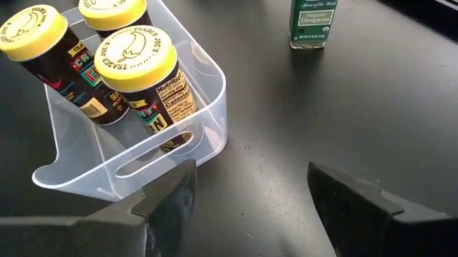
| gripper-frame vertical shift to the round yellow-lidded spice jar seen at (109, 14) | up 76 millimetres |
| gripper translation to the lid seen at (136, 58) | left 69 millimetres, up 47 millimetres and forward 50 millimetres |
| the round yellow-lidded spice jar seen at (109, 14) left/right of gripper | left |
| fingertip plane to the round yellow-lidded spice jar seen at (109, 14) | 94 millimetres |
